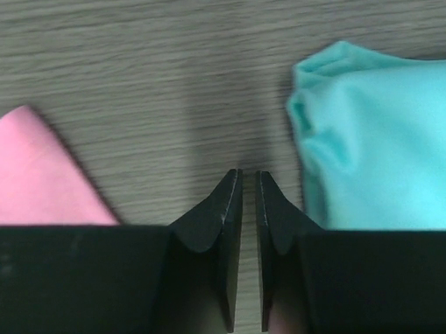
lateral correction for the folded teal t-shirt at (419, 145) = right
